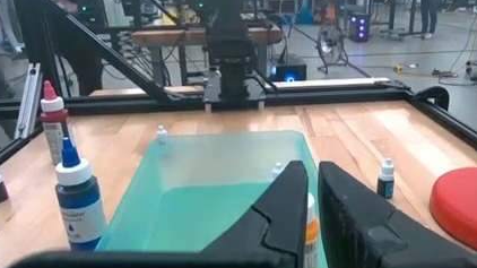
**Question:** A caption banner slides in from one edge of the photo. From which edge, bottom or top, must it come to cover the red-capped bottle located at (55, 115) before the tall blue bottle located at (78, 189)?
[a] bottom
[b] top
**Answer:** b

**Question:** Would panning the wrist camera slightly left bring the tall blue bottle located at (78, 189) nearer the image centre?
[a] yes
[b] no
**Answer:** a

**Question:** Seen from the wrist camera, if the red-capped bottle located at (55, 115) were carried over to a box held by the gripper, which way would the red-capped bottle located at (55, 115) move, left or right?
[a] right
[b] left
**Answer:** a

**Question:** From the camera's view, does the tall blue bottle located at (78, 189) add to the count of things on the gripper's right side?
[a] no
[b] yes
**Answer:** a

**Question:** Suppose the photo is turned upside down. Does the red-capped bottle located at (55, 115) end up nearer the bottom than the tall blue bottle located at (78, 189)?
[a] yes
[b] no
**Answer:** a

